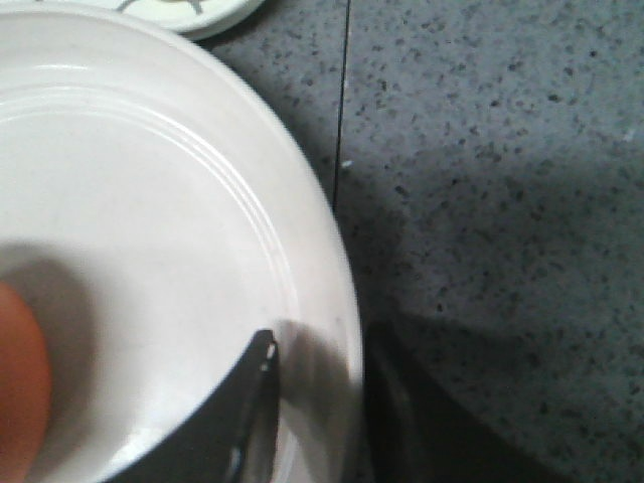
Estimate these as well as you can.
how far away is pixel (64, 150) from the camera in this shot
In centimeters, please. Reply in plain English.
The distance between the lens and pixel (64, 150) is 12.8cm.
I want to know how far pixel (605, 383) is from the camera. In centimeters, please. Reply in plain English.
The distance between the lens and pixel (605, 383) is 10.4cm.
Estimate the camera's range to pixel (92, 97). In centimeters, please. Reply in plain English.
Along the camera's viewing axis, pixel (92, 97) is 12.7cm out.
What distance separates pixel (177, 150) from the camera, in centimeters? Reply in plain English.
Measured from the camera, pixel (177, 150) is 12.0cm away.
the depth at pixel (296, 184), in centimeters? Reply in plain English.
Measured from the camera, pixel (296, 184) is 10.7cm away.
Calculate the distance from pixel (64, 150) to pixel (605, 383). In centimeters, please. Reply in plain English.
A string stretched from pixel (64, 150) to pixel (605, 383) would measure 13.9cm.
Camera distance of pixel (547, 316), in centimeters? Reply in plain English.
Seen from the camera, pixel (547, 316) lies at a depth of 10.9cm.
